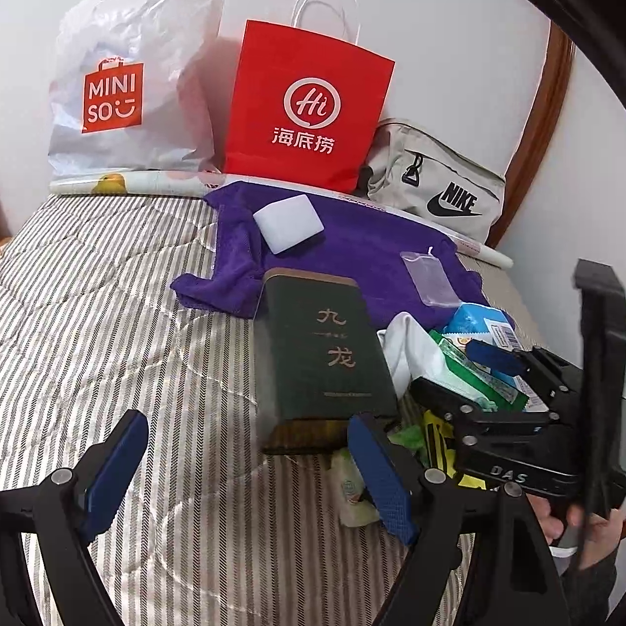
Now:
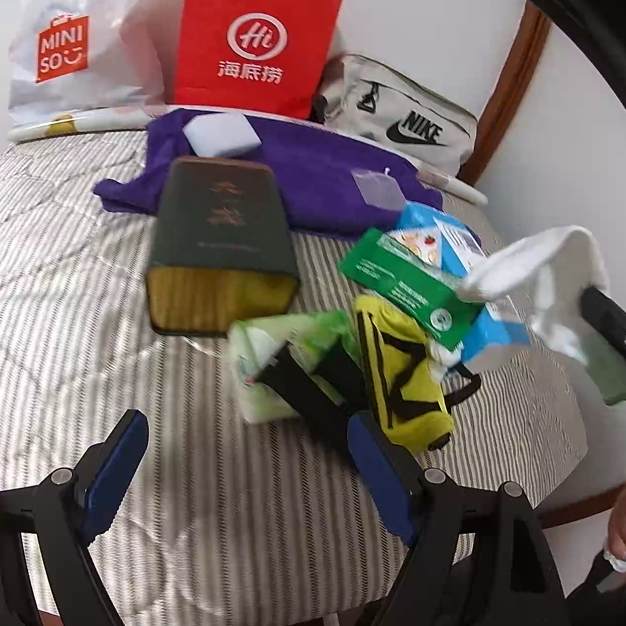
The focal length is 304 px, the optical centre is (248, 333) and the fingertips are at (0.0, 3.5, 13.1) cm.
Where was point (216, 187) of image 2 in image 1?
[322, 316]
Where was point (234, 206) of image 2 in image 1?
[344, 344]
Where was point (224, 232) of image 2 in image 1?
[341, 376]
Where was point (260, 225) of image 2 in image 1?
[367, 365]
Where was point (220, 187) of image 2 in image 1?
[325, 316]
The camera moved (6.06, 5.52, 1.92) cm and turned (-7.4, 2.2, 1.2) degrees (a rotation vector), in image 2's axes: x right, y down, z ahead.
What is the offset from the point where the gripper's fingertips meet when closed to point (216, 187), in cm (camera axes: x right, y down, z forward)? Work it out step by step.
Match in image 1: (322, 316)
Lens distortion: noticeable, but triangulation still works here
Without the rotation = (322, 316) rotated by (7.4, -2.2, -1.2) degrees = (310, 275)
Parallax in x = 310 - 216 = 94 px
Pixels from centre = 310 - 248 = 62 px
Depth = (focal length × move right - pixels from centre × move ahead) / parallax = (304 × 6.06 - 62 × 1.92) / 94 = (1842.24 - 119.04) / 94 = 1723.2 / 94 = 18.3 cm
Right of the camera ≈ -2.1 cm
Down from the camera ≈ -9.7 cm
From the fingertips = (right, down, depth) - fingertips = (-2.1, -9.7, 18.3) - (0.0, 3.5, 13.1) = (-2.1, -13.2, 5.2) cm
Between the fingers? no
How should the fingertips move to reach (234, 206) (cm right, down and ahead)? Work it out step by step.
Match in image 1: (344, 344)
Lens distortion: small
Without the rotation = (344, 344) rotated by (7.4, -2.2, -1.2) degrees = (331, 303)
Parallax in x = 331 - 234 = 97 px
Pixels from centre = 331 - 248 = 83 px
Depth = (focal length × move right - pixels from centre × move ahead) / parallax = (304 × 6.06 - 83 × 1.92) / 97 = (1842.24 - 159.36) / 97 = 1682.88 / 97 = 17.3 cm
Right of the camera ≈ -0.9 cm
Down from the camera ≈ -7.7 cm
From the fingertips = (right, down, depth) - fingertips = (-0.9, -7.7, 17.3) - (0.0, 3.5, 13.1) = (-0.9, -11.2, 4.2) cm
Between the fingers? no
